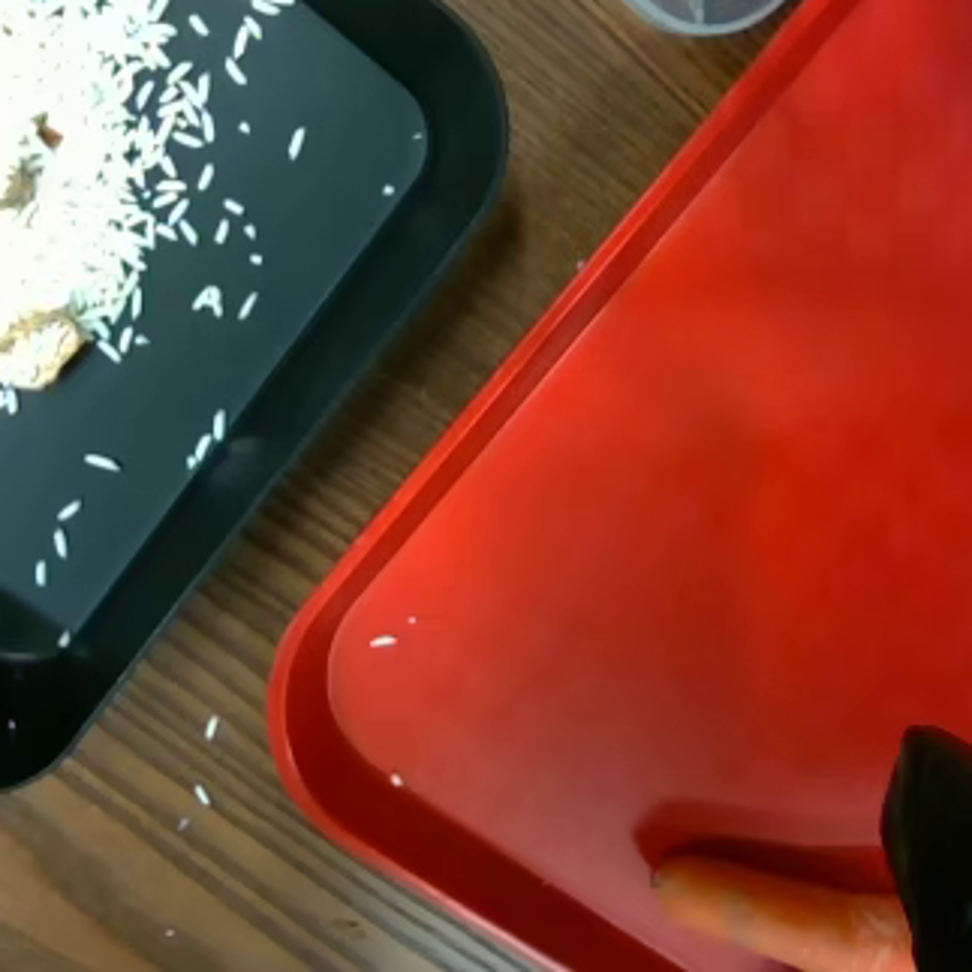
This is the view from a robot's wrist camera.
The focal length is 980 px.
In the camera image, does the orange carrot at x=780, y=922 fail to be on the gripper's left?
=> yes
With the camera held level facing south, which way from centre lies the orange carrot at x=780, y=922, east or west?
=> west
